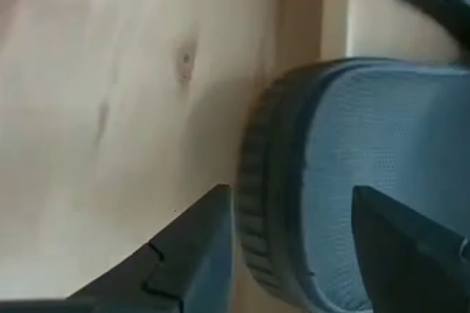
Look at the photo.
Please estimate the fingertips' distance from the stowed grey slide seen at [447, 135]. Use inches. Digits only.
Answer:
3.6
